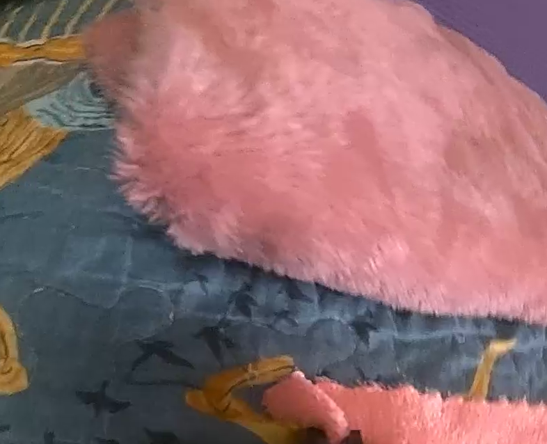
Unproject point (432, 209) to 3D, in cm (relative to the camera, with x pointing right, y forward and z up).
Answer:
(5.2, 16.7, 0.5)

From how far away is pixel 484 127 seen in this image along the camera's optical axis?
0.222 meters

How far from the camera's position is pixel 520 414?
0.195 meters

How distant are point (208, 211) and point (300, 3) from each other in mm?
83

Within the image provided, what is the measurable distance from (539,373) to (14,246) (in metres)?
0.239

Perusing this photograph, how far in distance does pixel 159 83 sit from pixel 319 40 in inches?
2.26

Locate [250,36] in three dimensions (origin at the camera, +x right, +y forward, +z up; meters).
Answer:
(-0.007, 0.145, 0.054)

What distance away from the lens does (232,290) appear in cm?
18.2

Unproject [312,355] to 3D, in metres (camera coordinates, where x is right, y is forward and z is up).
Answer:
(0.013, 0.175, -0.046)

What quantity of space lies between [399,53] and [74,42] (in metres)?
0.177

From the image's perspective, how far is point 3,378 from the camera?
0.139 metres

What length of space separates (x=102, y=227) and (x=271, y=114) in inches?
3.38

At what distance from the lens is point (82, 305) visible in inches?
6.34

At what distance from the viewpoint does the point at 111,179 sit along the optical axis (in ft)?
0.657

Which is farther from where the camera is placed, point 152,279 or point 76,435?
point 152,279

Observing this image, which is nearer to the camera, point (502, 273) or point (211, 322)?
point (211, 322)

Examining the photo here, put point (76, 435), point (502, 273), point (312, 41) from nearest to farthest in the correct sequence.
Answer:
point (76, 435) < point (312, 41) < point (502, 273)

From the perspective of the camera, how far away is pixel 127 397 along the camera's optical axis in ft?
0.472

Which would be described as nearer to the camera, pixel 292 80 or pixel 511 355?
pixel 292 80

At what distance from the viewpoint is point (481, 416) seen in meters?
0.185

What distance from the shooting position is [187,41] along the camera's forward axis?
0.135 meters

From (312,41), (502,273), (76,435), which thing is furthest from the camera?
(502,273)

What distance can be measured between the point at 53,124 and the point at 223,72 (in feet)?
0.414
